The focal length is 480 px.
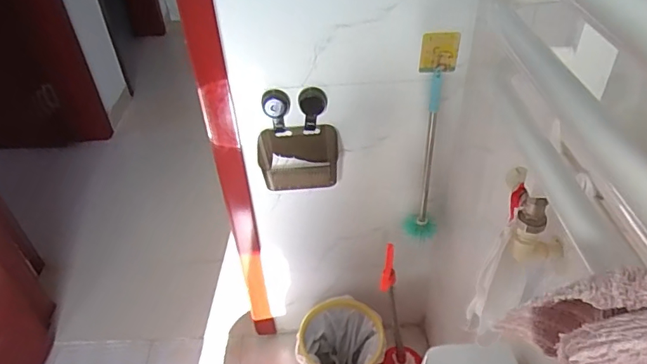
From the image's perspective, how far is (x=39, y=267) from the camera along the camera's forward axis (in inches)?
68.44

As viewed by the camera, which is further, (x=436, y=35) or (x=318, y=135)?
(x=318, y=135)

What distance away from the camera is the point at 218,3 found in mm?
911

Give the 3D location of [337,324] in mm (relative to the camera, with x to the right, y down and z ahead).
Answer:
(41, 426, 1450)

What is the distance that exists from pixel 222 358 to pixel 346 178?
802 mm

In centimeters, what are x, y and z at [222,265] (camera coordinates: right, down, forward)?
(-37.9, 31.4, 182.6)

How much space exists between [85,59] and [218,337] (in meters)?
1.629

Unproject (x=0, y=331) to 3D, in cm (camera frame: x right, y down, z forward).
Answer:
(-89.7, 41.7, 134.9)

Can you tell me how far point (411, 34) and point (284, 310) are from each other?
95.5 centimetres

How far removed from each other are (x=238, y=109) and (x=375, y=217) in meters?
0.485

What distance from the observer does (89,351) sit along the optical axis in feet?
5.297

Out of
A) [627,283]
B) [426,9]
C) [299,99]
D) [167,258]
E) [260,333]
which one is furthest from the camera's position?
[167,258]

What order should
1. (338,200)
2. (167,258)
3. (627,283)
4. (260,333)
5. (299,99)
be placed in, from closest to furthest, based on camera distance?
(627,283), (299,99), (338,200), (260,333), (167,258)

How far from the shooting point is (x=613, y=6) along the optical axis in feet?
0.666

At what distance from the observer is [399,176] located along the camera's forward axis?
1.229 metres

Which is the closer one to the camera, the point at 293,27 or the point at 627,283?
the point at 627,283

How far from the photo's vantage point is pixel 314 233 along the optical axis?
53.01 inches

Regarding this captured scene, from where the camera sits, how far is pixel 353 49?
0.978m

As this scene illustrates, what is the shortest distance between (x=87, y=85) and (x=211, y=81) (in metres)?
1.830

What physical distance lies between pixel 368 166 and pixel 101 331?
47.23 inches

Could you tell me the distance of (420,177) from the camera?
1223 millimetres

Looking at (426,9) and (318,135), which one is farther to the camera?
(318,135)

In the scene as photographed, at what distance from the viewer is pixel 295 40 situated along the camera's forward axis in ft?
3.246
